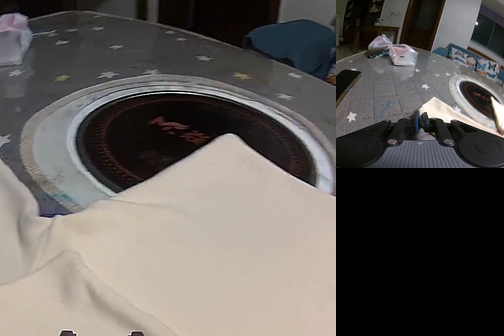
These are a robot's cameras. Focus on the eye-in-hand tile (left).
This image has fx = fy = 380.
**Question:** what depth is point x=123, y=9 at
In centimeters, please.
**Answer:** 269.6

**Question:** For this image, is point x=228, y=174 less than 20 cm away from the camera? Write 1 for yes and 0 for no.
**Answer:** 0

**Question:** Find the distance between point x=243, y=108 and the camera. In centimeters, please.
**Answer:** 46.3

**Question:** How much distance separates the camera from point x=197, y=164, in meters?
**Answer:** 0.327

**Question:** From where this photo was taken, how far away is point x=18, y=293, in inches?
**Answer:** 7.4

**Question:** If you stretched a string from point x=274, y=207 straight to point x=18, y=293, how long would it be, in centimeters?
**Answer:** 19.9

